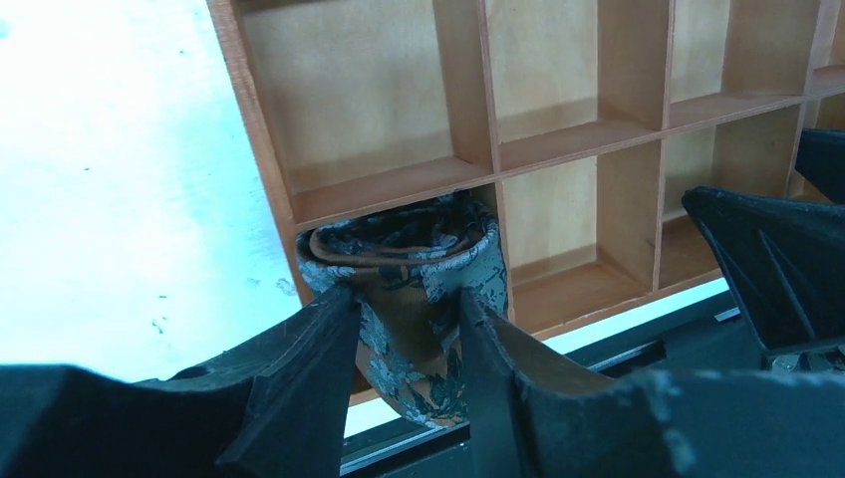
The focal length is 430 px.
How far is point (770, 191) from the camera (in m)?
0.237
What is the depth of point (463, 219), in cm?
17.3
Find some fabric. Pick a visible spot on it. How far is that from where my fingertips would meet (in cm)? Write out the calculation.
Where the fingertips would meet: pixel (405, 293), depth ≈ 14.9 cm
Fabric: pixel (418, 251), depth ≈ 14.9 cm
Forward = object depth − fingertip depth = 14.9 − 14.9 = 0.0 cm
Right of the fingertips ≈ 0.4 cm
Down from the fingertips ≈ -1.4 cm
Total distance = √(forward² + right² + down²) = √(0.0² + 0.4² + (-1.4)²) = 1.5 cm
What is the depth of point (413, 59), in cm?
19.7
